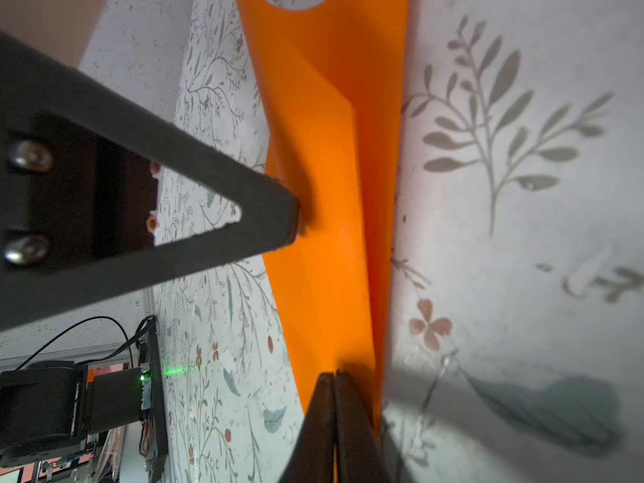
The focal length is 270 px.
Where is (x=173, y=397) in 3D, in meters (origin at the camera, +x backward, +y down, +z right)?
(-0.313, 0.161, -0.163)

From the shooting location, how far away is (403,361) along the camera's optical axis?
3.21 inches

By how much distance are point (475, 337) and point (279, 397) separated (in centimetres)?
10.4

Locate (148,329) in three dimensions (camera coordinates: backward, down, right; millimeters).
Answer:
(-423, 123, -257)

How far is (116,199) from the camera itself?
0.301ft

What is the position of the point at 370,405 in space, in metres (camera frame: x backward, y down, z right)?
(-0.088, 0.050, 0.016)

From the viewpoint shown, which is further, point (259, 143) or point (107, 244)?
point (259, 143)

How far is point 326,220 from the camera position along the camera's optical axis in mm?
96

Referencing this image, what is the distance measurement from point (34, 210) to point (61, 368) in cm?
36.1

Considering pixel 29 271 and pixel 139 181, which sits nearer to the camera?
pixel 29 271

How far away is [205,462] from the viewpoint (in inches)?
8.49

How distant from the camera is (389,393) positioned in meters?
0.085

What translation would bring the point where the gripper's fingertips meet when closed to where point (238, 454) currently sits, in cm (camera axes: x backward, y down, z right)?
(-7.6, 7.3, -5.5)

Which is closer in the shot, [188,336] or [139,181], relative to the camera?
[139,181]

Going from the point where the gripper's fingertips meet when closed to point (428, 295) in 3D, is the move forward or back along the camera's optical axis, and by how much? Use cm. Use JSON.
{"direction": "back", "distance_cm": 1.9}

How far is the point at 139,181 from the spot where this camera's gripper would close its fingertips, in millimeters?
97

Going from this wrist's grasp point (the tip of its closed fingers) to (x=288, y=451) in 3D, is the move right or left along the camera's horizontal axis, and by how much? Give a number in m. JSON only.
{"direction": "left", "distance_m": 0.020}

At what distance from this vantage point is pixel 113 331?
61.5 cm

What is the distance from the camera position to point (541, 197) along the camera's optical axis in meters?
0.056

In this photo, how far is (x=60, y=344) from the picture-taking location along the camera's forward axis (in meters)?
0.578

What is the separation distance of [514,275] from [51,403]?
425mm

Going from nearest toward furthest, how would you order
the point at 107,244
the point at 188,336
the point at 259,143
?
1. the point at 107,244
2. the point at 259,143
3. the point at 188,336

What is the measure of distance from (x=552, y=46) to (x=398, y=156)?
0.043 meters

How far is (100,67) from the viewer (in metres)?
0.435

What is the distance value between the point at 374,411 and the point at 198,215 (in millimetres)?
254

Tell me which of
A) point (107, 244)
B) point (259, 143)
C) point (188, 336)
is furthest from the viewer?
point (188, 336)

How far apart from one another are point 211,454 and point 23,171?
0.214 metres
